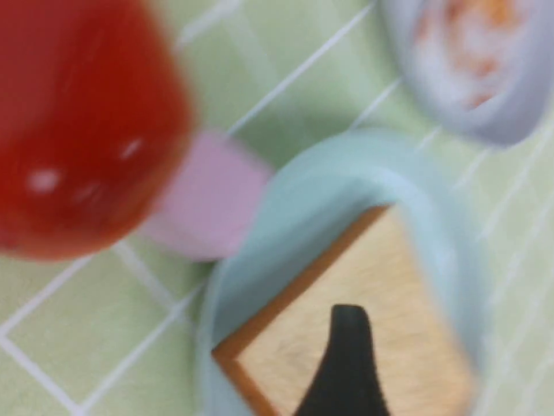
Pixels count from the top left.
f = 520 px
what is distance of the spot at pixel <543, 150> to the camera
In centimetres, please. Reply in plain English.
The spot at pixel <543, 150> sits about 40.6 cm away.
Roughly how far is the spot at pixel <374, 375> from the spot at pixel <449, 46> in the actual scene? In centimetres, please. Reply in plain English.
The distance is about 28.0 cm.
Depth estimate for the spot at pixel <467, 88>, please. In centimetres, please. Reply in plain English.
Roughly 33.5 cm from the viewpoint.
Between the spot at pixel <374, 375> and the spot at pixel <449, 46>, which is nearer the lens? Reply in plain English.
Pretty sure it's the spot at pixel <374, 375>.
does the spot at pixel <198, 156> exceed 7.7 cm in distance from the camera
yes
